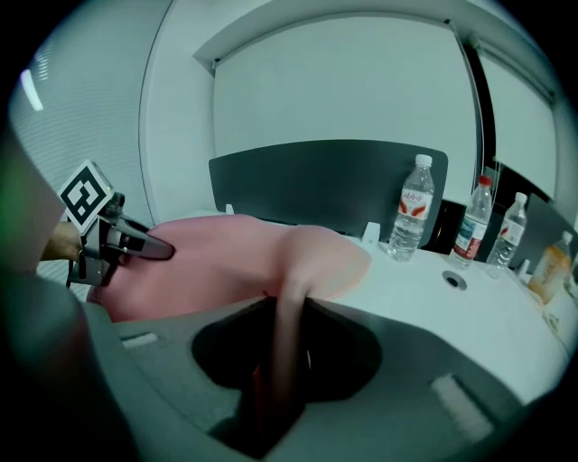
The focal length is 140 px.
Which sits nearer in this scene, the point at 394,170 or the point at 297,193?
the point at 394,170

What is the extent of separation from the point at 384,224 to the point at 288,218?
28.1 cm

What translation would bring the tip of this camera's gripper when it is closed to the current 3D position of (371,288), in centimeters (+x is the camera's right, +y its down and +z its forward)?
(14.9, 4.6, 9.8)

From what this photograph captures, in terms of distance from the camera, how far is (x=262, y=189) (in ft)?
1.44

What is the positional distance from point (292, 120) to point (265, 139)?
0.15 m

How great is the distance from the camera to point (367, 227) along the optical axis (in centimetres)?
32.7

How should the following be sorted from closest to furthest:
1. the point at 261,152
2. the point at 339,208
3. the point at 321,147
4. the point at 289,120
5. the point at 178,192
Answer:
1. the point at 321,147
2. the point at 339,208
3. the point at 261,152
4. the point at 289,120
5. the point at 178,192

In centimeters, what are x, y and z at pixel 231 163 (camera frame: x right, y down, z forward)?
(-21.5, -25.0, 45.6)

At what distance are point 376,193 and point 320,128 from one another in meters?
0.35

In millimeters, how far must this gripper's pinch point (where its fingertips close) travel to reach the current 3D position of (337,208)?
303

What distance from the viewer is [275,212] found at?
454mm

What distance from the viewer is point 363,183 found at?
29.5 cm

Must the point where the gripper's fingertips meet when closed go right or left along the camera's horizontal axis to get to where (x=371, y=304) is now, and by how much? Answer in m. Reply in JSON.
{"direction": "right", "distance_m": 0.133}

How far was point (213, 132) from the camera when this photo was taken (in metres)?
0.69

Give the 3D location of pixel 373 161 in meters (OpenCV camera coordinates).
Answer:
(0.193, -0.158, 0.264)

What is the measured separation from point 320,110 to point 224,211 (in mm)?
583

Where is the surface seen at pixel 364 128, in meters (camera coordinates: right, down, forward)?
(0.263, -0.360, 0.376)

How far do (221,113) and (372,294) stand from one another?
3.327 feet

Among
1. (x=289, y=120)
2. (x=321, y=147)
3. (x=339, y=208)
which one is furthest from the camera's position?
(x=289, y=120)

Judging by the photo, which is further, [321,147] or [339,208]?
[339,208]

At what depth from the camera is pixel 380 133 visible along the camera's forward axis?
35.8cm

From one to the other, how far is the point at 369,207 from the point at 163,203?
90.4 cm

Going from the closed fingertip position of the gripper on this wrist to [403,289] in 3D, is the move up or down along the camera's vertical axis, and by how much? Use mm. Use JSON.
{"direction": "down", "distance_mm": 52}

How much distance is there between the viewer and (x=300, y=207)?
40.4cm

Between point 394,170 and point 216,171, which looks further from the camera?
point 216,171

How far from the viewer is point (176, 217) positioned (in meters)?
0.64

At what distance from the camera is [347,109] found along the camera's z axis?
1.217 feet
